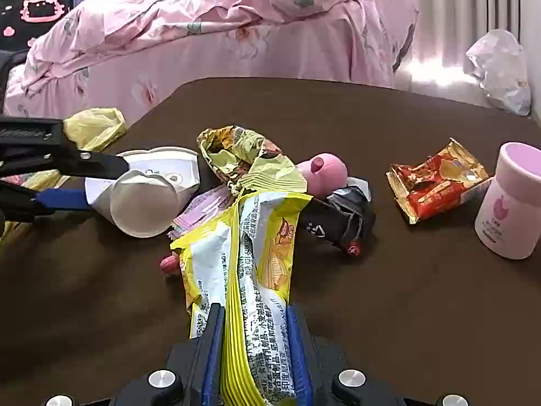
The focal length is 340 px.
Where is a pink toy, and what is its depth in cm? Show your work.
Pixel: (326, 174)
Endpoints: (316, 155), (332, 191)
Span in the image = sqrt((332 - 316)^2 + (191 - 155)^2) = 39 px
Real span: about 2.7 cm
Distance = focal length * real span / span in the image = 340 * 2.7 / 39 = 23.5 cm
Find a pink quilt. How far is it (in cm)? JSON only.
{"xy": [232, 19], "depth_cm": 55.0}
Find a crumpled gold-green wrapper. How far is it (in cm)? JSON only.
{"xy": [244, 151], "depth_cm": 22.9}
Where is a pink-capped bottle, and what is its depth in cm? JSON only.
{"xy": [519, 207], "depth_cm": 16.9}
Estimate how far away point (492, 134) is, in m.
0.319
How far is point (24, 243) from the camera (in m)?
0.253
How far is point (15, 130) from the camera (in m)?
0.155
